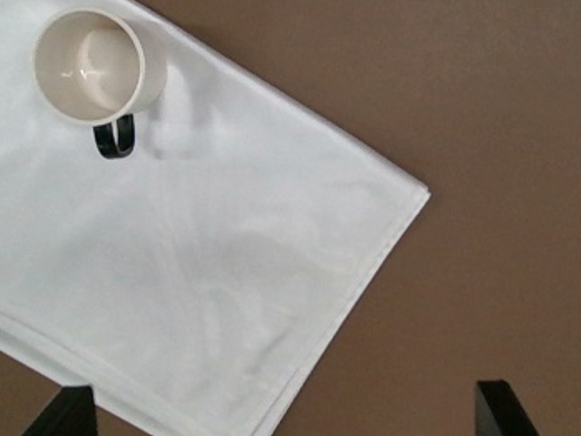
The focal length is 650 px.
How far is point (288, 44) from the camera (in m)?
0.582
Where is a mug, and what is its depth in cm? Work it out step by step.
Location: (99, 62)
Endpoints: (72, 120), (122, 20)
Span in pixels = sqrt((122 - 72)^2 + (120 - 20)^2) = 112 px
True span ≈ 10.1 cm
Depth = focal length * true span / span in pixels = 650 * 10.1 / 112 = 58.6 cm
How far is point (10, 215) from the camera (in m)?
0.605
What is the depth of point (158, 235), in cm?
60.4
